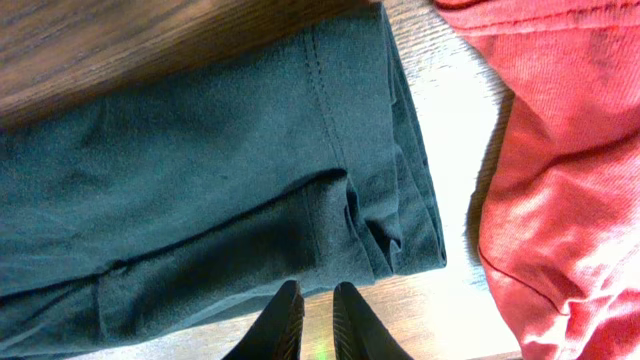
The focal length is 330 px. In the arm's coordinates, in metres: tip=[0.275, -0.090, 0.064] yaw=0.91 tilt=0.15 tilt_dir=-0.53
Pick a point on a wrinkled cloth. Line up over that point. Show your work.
Wrinkled cloth: pixel (232, 179)
Where the gripper would land: (314, 179)
Gap right in the image ~ -0.038 m
Gap up in the image ~ 0.000 m
Image right, in the arm's axes = (cos(yaw), sin(yaw)) = (cos(0.91), sin(0.91)) = (0.614, 0.790)
Image up, in the arm's axes = (-sin(yaw), cos(yaw)) = (-0.790, 0.614)
Move = gap right * image right + gap up * image up = -0.038 * (0.614, 0.790) + 0.000 * (-0.790, 0.614) = (-0.023, -0.030) m
New position = tip + move = (0.275, -0.090) + (-0.023, -0.030) = (0.252, -0.120) m
Length of the move = sqrt((-0.023)**2 + (-0.030)**2) = 0.038 m
Already lined up (within 0.02 m)? 0.038 >= 0.02, so no
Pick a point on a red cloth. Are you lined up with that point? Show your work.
Red cloth: pixel (558, 45)
Where the gripper would land: (314, 179)
Gap right in the image ~ 0.071 m
Gap up in the image ~ 0.062 m
Image right, in the arm's axes = (cos(yaw), sin(yaw)) = (cos(0.91), sin(0.91)) = (0.614, 0.790)
Image up, in the arm's axes = (-sin(yaw), cos(yaw)) = (-0.790, 0.614)
Move = gap right * image right + gap up * image up = 0.071 * (0.614, 0.790) + 0.062 * (-0.790, 0.614) = (-0.005, 0.094) m
New position = tip + move = (0.275, -0.090) + (-0.005, 0.094) = (0.270, 0.004) m
Length of the move = sqrt((-0.005)**2 + 0.094**2) = 0.094 m
Lined up (within 0.02 m)? 0.094 >= 0.02, so no
